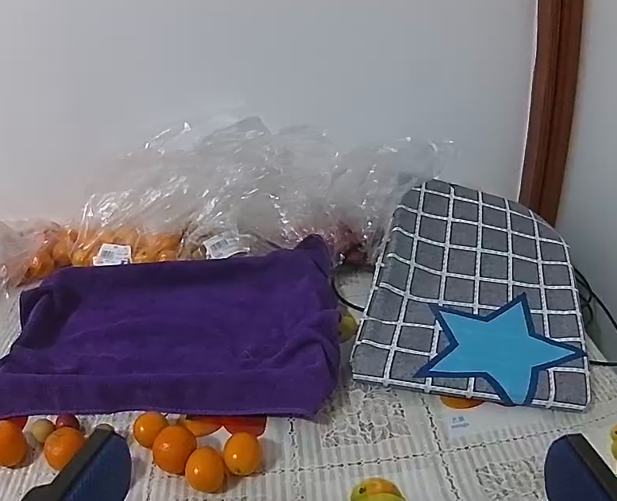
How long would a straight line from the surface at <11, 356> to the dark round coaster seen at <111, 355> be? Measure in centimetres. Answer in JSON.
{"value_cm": null}

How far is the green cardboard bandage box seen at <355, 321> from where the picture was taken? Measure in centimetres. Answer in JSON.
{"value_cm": null}

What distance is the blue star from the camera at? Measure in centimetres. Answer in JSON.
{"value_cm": 45.1}

